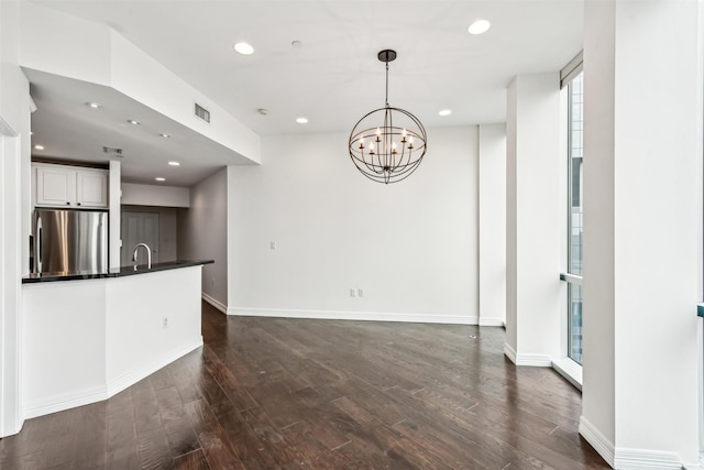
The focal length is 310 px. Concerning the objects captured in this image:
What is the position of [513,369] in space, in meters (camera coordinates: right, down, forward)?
(1.59, 1.33, 3.05)

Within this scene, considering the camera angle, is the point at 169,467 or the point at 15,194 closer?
the point at 169,467

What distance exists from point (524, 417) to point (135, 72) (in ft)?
13.4

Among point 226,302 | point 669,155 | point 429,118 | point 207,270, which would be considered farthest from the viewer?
point 207,270

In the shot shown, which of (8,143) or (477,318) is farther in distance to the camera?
(477,318)

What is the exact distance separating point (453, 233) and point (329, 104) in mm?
2571

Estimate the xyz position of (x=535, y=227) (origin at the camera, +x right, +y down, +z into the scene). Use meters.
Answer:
(1.87, -0.08, 3.15)

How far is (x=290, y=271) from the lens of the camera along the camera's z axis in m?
5.04

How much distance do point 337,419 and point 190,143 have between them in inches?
143

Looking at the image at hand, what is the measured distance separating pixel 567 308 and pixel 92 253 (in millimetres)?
6451

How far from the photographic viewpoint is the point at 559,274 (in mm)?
3121

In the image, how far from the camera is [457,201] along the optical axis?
466 cm

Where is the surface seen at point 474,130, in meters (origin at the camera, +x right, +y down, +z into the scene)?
(1.84, -1.57, 4.62)

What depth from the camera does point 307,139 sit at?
5.02 metres

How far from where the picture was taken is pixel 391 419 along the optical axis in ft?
7.12

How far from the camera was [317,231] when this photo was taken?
5.00 meters

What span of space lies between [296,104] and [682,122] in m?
3.45

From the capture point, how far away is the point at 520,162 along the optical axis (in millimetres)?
3160

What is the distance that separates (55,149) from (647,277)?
20.9 ft

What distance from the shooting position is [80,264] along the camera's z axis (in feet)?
15.4

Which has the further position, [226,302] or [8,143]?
[226,302]

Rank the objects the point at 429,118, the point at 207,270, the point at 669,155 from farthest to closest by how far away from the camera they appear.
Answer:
the point at 207,270
the point at 429,118
the point at 669,155

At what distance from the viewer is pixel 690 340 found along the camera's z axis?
1647 mm
